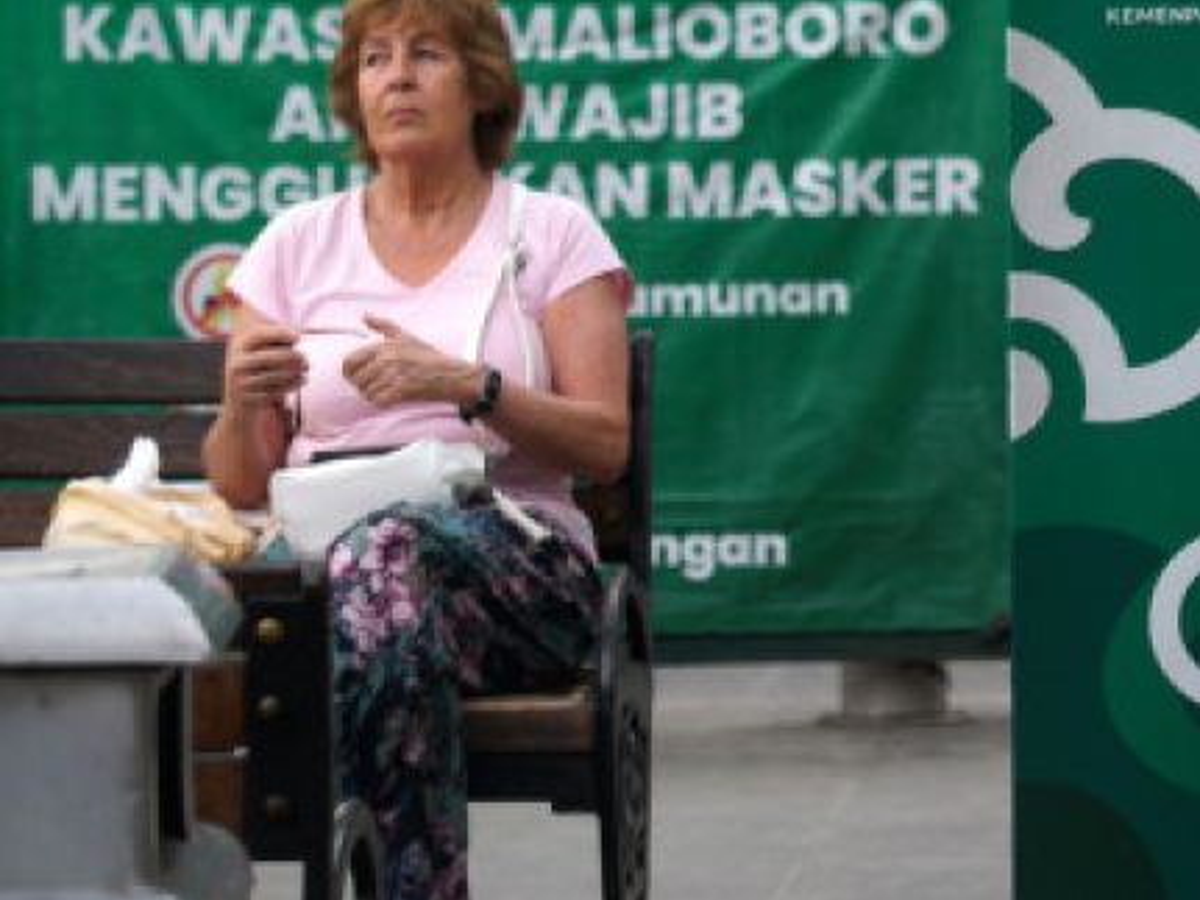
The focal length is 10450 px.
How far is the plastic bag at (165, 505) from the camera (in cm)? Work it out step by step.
Edge pixels: (48, 519), (262, 541)
True size ~ 28.0 cm
Apparent size = sqrt((262 - 48)**2 + (541 - 519)**2) = 215 px
Distance = focal length * true size / apparent size = 10450 * 28.0 / 215 = 1360.9 cm
